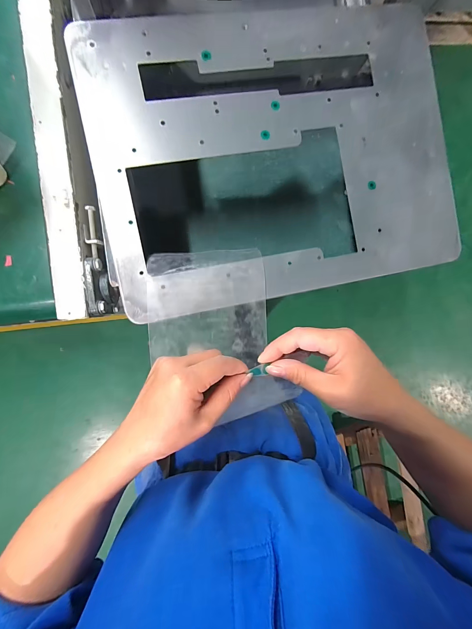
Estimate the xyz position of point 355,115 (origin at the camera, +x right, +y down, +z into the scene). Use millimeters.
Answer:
(154, -258, 352)

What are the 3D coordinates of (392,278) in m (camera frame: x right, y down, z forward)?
(0.732, -0.167, 1.281)

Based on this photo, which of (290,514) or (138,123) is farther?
(138,123)

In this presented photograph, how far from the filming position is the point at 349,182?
0.355 meters

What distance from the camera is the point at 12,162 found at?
41.8 cm

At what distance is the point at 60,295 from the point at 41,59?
360 millimetres

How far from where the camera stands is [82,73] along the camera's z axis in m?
0.304

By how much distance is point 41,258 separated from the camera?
0.418m

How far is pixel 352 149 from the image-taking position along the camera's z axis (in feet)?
1.159

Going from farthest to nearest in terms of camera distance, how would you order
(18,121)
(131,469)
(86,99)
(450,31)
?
(450,31) → (18,121) → (86,99) → (131,469)

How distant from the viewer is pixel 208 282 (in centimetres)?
32.0

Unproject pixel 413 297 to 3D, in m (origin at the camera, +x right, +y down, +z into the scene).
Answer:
(0.850, -0.083, 1.312)

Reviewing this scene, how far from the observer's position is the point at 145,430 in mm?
195

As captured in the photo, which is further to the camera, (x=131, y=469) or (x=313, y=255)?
(x=313, y=255)

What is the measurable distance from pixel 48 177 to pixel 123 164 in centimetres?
19.7

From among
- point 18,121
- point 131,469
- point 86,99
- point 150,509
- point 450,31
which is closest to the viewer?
point 131,469

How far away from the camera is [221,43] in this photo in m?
0.329

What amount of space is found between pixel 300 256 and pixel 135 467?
0.284 metres

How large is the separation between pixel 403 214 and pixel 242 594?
42.8 cm

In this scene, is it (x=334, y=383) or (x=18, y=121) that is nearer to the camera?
(x=334, y=383)

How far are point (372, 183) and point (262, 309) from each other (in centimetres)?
22.5

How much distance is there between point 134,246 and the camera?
0.316m

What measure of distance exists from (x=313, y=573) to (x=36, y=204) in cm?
54.2
